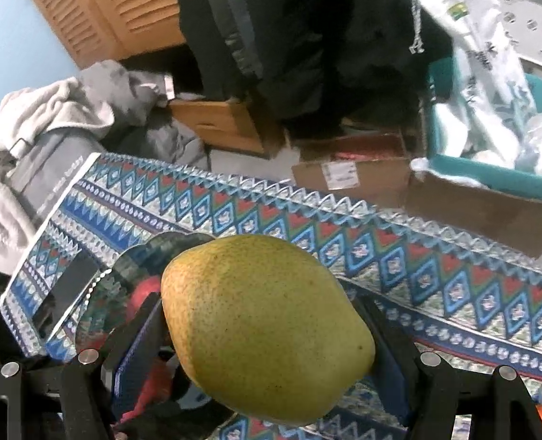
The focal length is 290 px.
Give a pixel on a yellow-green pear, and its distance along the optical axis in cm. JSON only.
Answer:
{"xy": [267, 325], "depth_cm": 7.9}

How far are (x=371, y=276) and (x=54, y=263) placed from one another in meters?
0.513

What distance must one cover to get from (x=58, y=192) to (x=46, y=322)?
0.295m

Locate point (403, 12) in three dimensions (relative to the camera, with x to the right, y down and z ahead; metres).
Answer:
(0.205, -0.314, 0.332)

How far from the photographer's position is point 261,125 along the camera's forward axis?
32.28 inches

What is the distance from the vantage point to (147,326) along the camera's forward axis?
88 mm

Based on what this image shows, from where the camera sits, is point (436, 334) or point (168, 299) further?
point (436, 334)

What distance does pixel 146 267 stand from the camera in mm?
369

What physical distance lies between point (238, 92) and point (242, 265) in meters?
0.574

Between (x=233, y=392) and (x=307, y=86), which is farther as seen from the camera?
(x=307, y=86)

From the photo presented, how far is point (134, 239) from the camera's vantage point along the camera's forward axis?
40.5cm

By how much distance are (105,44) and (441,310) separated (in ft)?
3.529

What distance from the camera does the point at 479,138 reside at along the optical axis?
373mm

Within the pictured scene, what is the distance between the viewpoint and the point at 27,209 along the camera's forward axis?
0.462m

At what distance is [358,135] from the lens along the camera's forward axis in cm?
67.4

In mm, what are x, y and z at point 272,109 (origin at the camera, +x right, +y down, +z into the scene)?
(5, -205, 520)

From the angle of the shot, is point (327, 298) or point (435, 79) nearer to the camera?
point (327, 298)

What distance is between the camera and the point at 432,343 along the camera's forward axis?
0.220 metres
